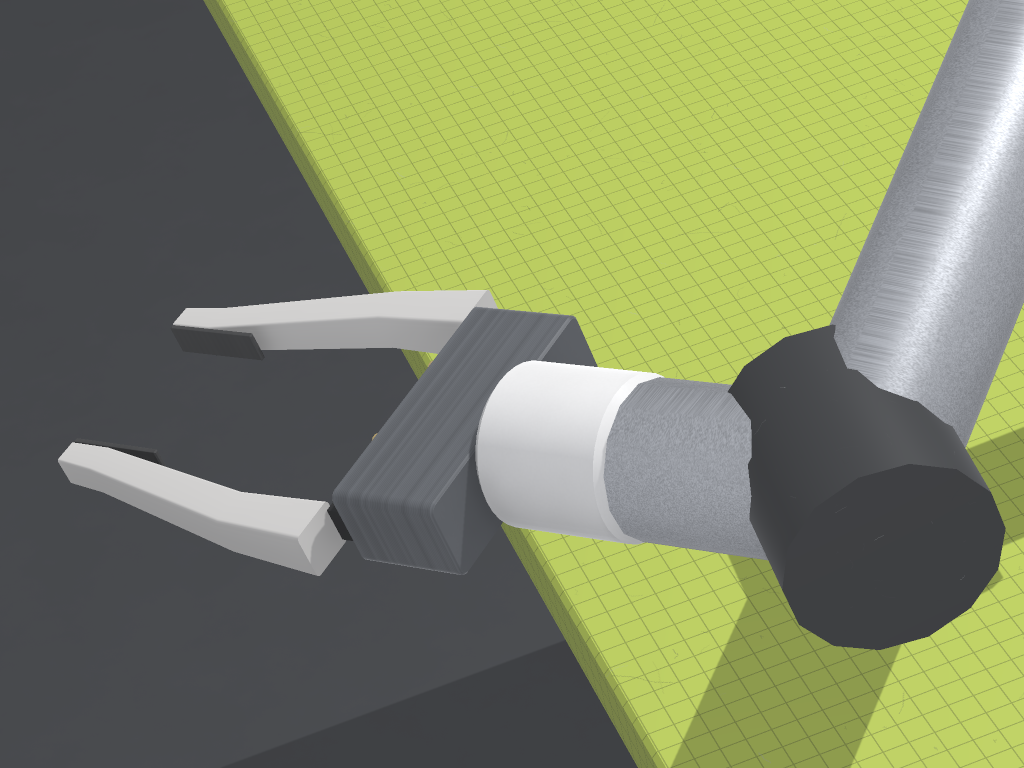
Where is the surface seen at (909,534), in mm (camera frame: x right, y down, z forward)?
(108, 41, 790)

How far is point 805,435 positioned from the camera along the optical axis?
0.798 meters

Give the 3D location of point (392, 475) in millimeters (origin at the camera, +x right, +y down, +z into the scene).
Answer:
(-36, 28, 878)

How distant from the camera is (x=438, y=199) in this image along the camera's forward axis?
1.258 metres

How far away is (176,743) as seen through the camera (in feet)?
6.486

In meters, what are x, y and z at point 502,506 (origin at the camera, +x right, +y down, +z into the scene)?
(-0.003, 0.037, 0.873)

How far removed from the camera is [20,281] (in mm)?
2479

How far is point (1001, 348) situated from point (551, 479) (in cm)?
13.6

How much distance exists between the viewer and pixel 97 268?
247.3 cm

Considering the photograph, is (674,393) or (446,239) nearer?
(674,393)

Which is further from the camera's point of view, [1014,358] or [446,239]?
[446,239]

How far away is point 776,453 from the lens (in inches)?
31.60

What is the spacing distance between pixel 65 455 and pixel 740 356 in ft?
0.951

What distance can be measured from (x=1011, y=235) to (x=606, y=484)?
137mm

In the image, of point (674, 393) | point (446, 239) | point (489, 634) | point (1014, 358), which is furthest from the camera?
point (489, 634)

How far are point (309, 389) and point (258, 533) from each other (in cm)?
138.7

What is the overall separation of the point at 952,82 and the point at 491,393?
0.168 metres

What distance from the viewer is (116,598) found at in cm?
211.3

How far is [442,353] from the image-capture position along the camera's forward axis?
91.7cm

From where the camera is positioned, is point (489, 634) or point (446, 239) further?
point (489, 634)

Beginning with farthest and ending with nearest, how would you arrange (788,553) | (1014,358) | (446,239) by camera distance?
(446,239) → (1014,358) → (788,553)

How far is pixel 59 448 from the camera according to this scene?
2275mm

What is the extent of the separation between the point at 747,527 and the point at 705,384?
0.051m
